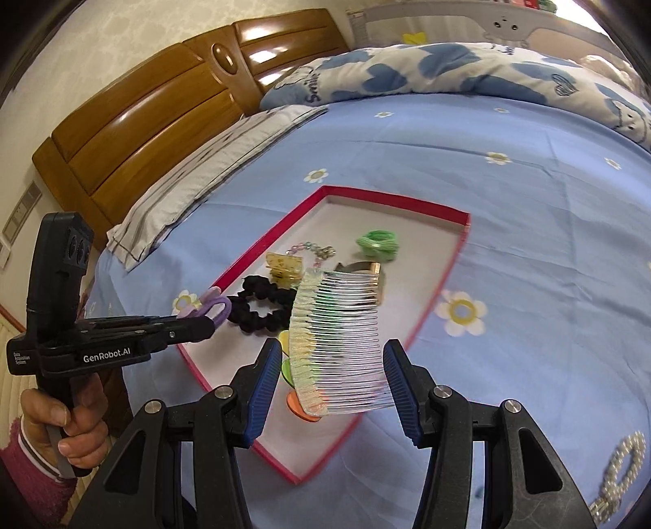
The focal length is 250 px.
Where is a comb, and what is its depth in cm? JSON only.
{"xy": [335, 351], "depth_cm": 13.0}
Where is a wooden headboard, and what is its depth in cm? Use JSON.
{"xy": [154, 118], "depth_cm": 61.9}
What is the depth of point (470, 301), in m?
0.198
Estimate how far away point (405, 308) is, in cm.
21.4
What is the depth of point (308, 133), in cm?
59.6
